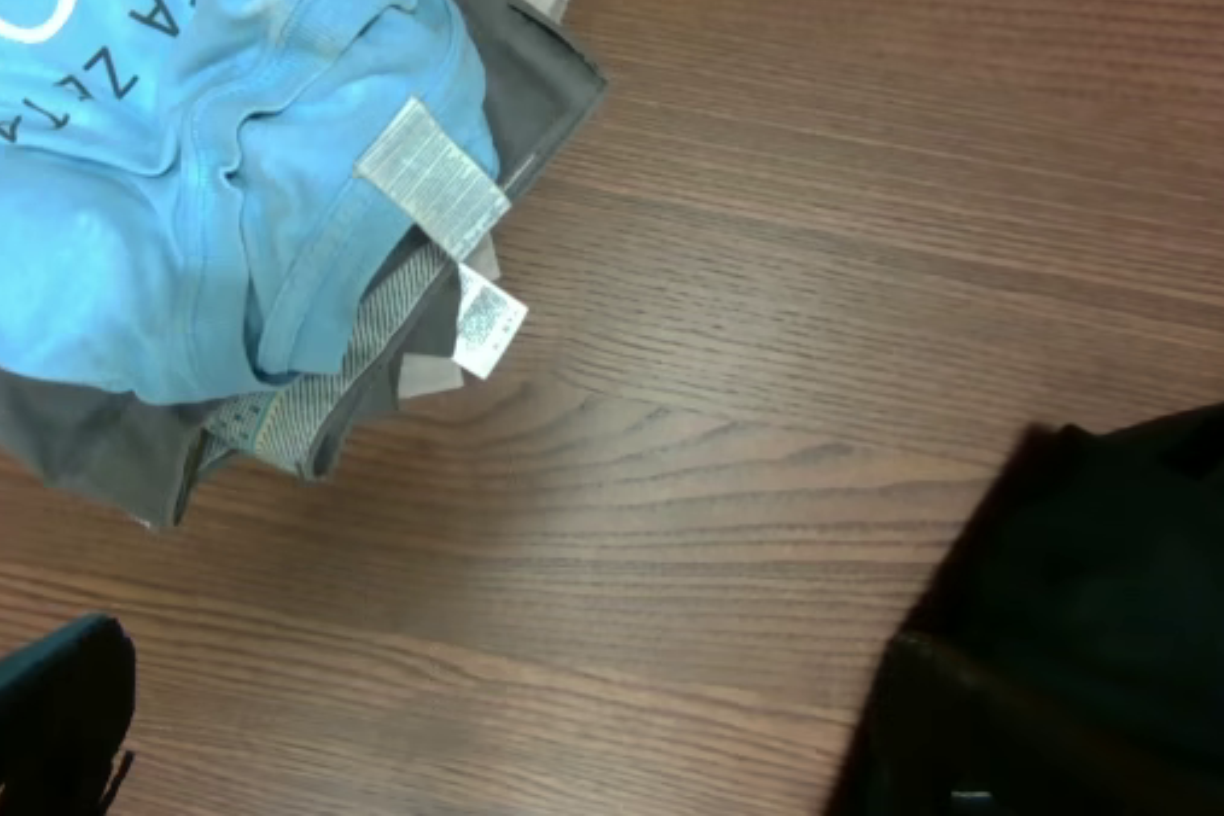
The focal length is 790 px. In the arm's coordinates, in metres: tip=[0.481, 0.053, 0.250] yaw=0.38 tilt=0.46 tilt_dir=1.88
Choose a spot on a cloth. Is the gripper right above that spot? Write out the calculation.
Cloth: pixel (112, 201)
Going straight down, the gripper lands at: (487, 463)
Gap right in the picture ≈ -0.117 m
Gap up in the picture ≈ 0.090 m
Picture right, in the arm's axes = (cos(yaw), sin(yaw)) = (cos(0.38), sin(0.38)) = (0.929, 0.371)
Picture up, in the arm's axes = (-sin(yaw), cos(yaw)) = (-0.371, 0.929)
Move = gap right · picture right + gap up · picture up = -0.117 · (0.929, 0.371) + 0.090 · (-0.371, 0.929) = (-0.142, 0.040) m
Target = tip + move = (0.481, 0.053) + (-0.142, 0.040) = (0.339, 0.093) m
Distance to move = √((-0.142)² + 0.040²) = 0.148 m
Lined up (within 0.02 m)? 0.148 ≥ 0.02, so no
